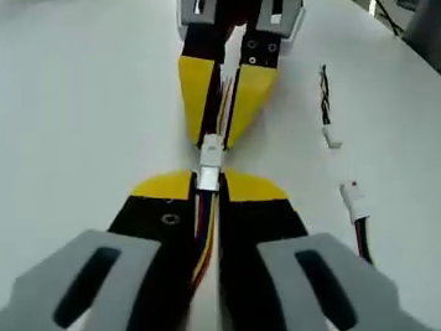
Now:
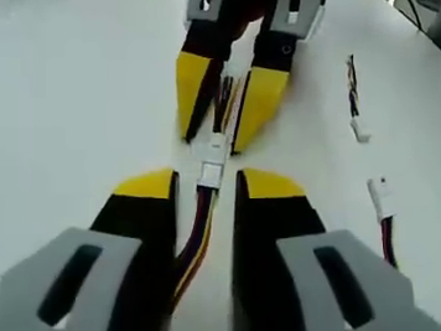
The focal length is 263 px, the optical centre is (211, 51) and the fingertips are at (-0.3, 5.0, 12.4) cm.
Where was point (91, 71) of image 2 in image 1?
[78, 88]
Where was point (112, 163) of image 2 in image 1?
[109, 173]
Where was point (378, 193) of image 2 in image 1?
[350, 196]
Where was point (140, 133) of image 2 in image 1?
[133, 143]
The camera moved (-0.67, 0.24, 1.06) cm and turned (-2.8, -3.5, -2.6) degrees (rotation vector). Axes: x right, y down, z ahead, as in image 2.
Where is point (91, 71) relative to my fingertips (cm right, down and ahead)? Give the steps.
Match in image 1: (78, 88)
Lens distortion: too large to triangulate
Depth by eye ≈ 20.5 cm
Right of the camera ≈ -10.2 cm
Down from the camera ≈ 1.7 cm
From the fingertips = (right, down, depth) - fingertips = (-10.2, 1.7, 20.5) - (-0.3, 5.0, 12.4) = (-9.9, -3.3, 8.1) cm
If I closed now, would that point be between the fingertips? no
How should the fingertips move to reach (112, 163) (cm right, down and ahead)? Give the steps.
Match in image 1: (109, 173)
Lens distortion: too large to triangulate
Depth by eye ≈ 13.0 cm
Right of the camera ≈ -5.6 cm
Down from the camera ≈ 6.3 cm
From the fingertips = (right, down, depth) - fingertips = (-5.6, 6.3, 13.0) - (-0.3, 5.0, 12.4) = (-5.3, 1.3, 0.6) cm
If I closed now, would that point be between the fingertips? no
